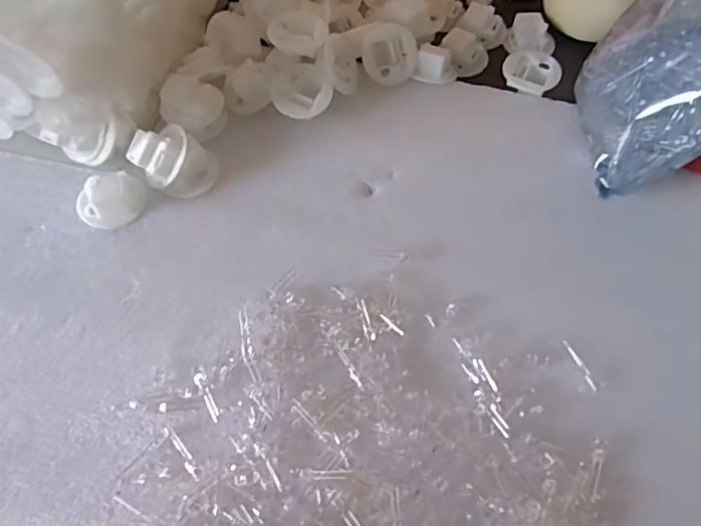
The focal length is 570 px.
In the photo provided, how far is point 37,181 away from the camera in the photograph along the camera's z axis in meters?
0.292

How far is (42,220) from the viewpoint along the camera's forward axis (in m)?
0.282

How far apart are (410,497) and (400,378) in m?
0.047

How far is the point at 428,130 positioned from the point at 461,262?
8.5 centimetres

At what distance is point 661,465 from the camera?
227mm

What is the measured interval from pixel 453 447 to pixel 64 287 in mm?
189

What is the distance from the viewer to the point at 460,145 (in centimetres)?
30.7

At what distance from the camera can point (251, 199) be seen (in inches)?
11.52

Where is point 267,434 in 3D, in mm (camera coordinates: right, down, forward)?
(-33, 69, 226)

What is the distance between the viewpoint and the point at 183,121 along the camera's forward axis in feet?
0.965

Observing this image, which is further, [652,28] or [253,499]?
[652,28]

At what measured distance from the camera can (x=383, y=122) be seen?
318mm

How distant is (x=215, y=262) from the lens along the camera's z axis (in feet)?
0.895

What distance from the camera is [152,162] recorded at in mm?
280

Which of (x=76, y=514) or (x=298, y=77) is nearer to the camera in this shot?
(x=76, y=514)

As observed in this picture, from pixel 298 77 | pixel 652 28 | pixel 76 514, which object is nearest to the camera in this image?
pixel 76 514

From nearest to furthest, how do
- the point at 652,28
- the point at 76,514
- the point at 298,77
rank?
the point at 76,514 → the point at 652,28 → the point at 298,77

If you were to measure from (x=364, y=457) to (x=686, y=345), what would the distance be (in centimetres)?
15.4

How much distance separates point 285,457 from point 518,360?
0.107 meters

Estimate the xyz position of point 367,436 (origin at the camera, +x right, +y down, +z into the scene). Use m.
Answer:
(0.007, 0.070, 0.227)

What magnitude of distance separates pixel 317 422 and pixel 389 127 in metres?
0.168

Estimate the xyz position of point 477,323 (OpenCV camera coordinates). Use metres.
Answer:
(0.057, 0.027, 0.255)

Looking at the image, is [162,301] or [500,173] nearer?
[162,301]
